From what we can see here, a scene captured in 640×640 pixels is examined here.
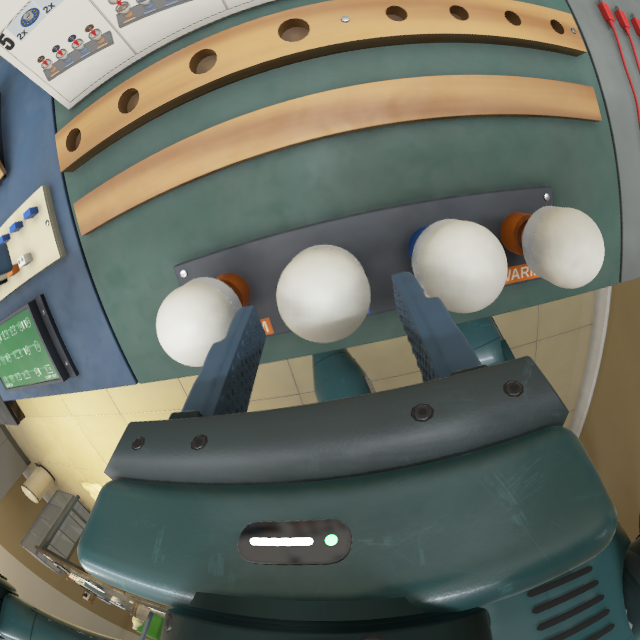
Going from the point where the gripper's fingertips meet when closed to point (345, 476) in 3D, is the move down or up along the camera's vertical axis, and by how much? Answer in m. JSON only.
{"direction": "down", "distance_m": 0.036}

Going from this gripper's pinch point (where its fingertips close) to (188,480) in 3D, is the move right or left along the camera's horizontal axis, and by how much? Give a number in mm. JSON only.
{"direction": "left", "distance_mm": 31}

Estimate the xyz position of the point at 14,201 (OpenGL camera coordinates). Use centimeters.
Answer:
(-42.7, 16.6, -24.8)

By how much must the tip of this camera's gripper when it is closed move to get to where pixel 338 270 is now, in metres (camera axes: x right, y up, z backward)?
(0.007, 0.020, -0.010)

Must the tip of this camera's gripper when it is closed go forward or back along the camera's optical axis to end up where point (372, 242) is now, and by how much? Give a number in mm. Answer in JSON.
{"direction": "forward", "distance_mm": 92}

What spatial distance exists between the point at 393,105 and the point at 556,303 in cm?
133.8

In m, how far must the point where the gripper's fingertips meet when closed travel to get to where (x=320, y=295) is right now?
0.009

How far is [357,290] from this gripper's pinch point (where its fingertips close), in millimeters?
24

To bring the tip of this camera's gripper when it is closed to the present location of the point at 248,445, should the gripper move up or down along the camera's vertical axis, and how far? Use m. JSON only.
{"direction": "down", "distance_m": 0.034}

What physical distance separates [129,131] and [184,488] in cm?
32.1

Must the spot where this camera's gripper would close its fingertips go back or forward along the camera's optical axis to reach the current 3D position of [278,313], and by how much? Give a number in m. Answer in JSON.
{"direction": "forward", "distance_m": 0.122}

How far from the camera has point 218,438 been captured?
0.06 meters

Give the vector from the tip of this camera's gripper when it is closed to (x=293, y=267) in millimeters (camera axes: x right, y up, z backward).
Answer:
(-18, 23, -17)

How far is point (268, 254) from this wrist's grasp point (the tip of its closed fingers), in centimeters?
12.2

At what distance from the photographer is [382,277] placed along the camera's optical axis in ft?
0.84

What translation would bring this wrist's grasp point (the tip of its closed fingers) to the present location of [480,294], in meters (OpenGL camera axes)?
(0.086, 0.007, 0.000)

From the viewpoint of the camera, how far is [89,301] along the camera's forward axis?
11.72 inches

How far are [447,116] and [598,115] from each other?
193mm

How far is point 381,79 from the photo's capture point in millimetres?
201

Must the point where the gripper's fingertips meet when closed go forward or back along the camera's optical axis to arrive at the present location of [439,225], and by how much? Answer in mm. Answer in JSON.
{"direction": "forward", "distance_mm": 21}
